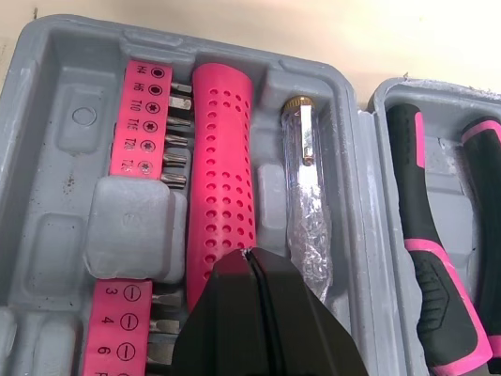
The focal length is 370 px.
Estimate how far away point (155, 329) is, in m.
0.104
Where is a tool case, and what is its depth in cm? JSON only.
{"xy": [50, 188], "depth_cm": 12.2}
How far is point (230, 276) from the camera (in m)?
0.081
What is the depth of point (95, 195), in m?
0.108
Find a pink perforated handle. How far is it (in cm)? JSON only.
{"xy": [222, 170], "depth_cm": 12.1}
